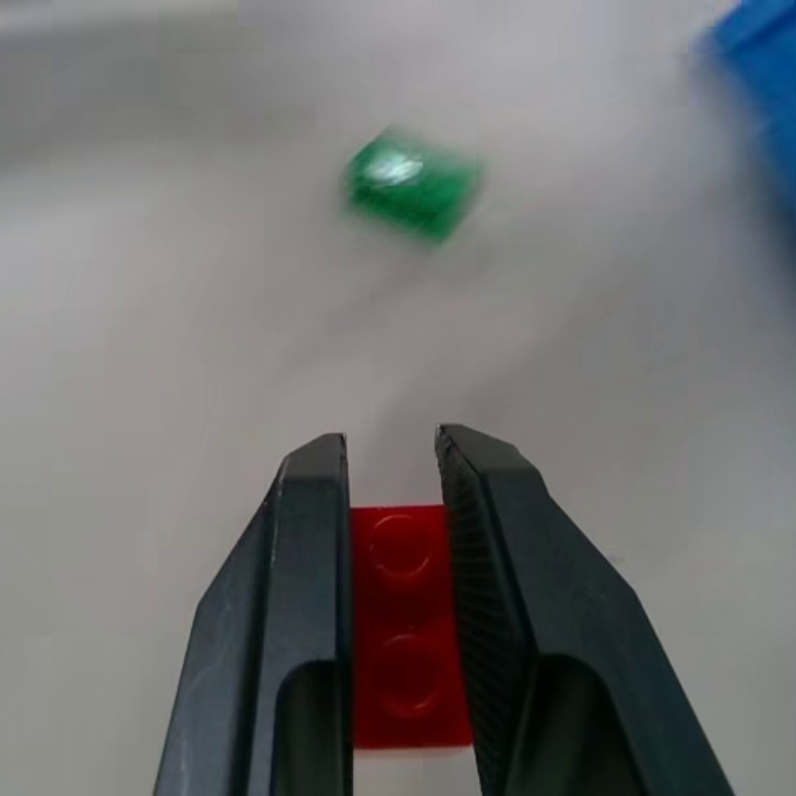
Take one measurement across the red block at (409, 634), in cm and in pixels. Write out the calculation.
Physical span ≈ 3.1 cm
Opposite edges: (406, 505), (413, 746)
Span in the image = sqrt((413 - 406)^2 + (746 - 505)^2) = 241 px
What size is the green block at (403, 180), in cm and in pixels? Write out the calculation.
Physical span ≈ 3.7 cm
Opposite edges: (352, 159), (467, 207)
Span in the image = sqrt((467 - 352)^2 + (207 - 159)^2) = 125 px
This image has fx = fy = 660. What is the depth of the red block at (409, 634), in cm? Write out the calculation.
Distance = focal length * physical span / span in the image = 660 * 3.1 / 241 = 8.5 cm
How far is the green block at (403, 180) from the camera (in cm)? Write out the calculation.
Distance = focal length * physical span / span in the image = 660 * 3.7 / 125 = 19.5 cm
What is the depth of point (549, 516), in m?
0.07
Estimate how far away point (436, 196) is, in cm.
18.5
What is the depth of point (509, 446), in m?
0.09
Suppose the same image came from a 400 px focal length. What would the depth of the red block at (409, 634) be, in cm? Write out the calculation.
Distance = focal length * physical span / span in the image = 400 * 3.1 / 241 = 5.1 cm
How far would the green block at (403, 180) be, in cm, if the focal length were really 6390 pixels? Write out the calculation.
Distance = focal length * physical span / span in the image = 6390 * 3.7 / 125 = 189.1 cm
